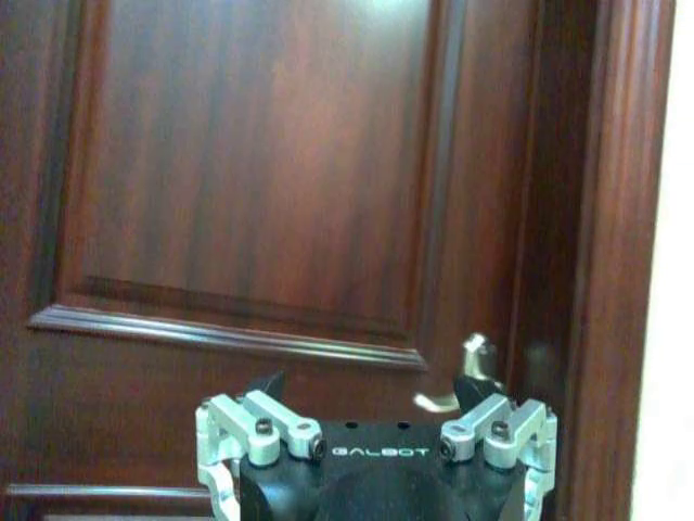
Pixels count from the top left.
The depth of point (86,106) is 37.1 cm.
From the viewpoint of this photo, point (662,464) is 41.5 cm away.
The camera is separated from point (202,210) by 39.7 cm.
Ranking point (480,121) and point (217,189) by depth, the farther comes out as point (480,121).
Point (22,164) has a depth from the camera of 35.9 cm.
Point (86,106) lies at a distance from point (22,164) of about 7.5 cm.
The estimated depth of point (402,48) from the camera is 44.6 cm.
